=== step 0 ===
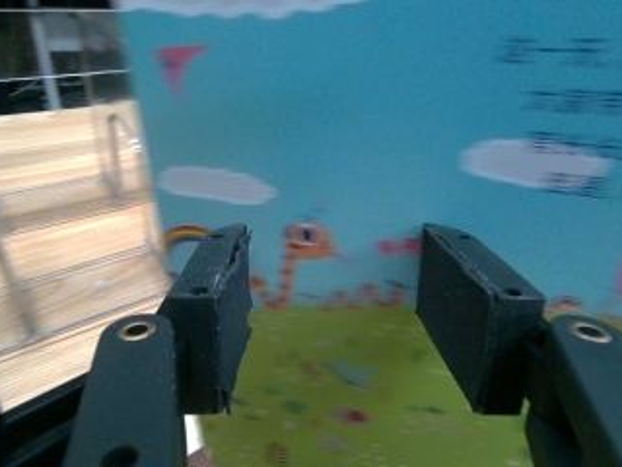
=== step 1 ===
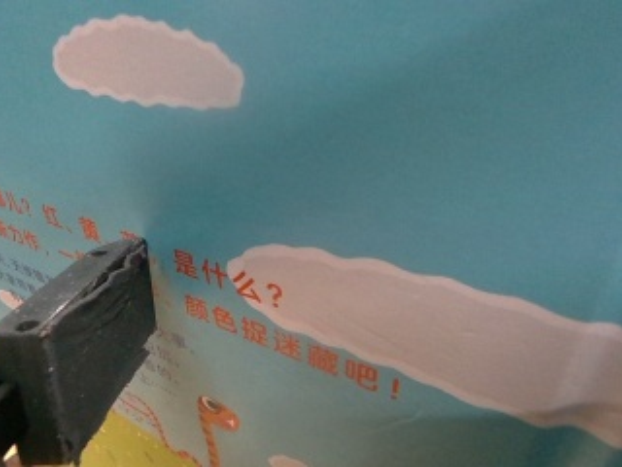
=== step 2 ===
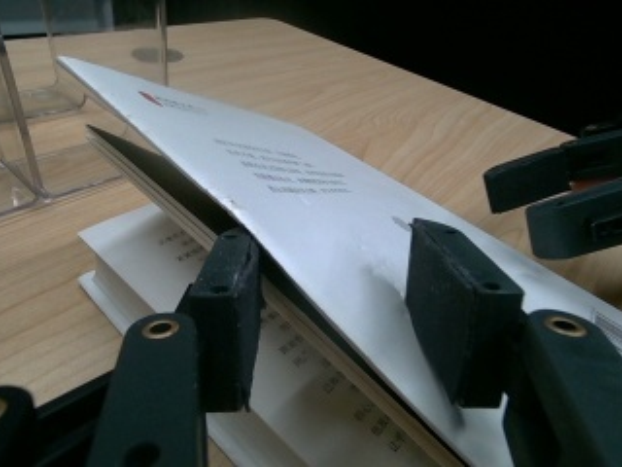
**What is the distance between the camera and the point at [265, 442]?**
about 119 mm

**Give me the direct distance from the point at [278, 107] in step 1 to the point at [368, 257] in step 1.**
about 28 mm

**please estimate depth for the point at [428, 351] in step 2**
about 86 mm

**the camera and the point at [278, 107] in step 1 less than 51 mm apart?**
nope

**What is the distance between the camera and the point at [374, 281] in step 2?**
about 103 mm

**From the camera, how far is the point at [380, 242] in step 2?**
about 142 mm

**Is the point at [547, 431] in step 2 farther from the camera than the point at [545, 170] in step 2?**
nope

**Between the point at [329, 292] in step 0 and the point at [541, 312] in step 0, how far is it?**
about 58 mm

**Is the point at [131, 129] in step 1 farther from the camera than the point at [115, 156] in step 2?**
nope

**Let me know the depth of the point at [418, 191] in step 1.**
about 63 mm

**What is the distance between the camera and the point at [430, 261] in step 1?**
about 67 mm

